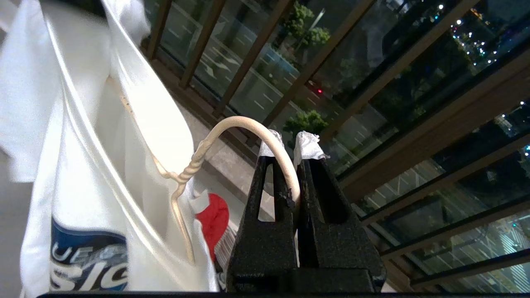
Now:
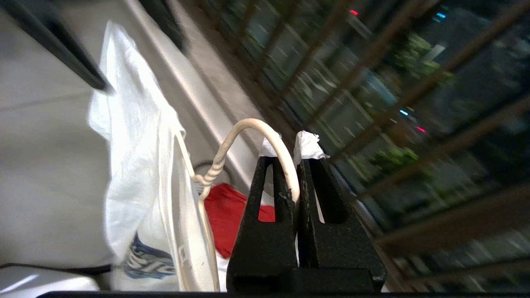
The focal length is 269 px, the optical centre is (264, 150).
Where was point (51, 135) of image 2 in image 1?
out of view
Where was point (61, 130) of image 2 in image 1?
out of view
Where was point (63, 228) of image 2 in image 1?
out of view
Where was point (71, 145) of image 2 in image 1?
out of view
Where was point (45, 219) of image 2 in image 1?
out of view
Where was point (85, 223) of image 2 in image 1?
out of view
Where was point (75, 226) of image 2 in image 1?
out of view
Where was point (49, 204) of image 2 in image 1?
out of view
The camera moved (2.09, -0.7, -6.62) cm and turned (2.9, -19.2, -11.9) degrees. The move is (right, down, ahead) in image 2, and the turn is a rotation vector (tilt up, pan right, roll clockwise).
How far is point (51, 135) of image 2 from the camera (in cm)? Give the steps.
In image 1: out of view, so can't triangulate
Estimated depth ≈ 87.9 cm
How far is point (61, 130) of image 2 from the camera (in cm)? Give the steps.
In image 1: out of view, so can't triangulate
Estimated depth ≈ 89.7 cm
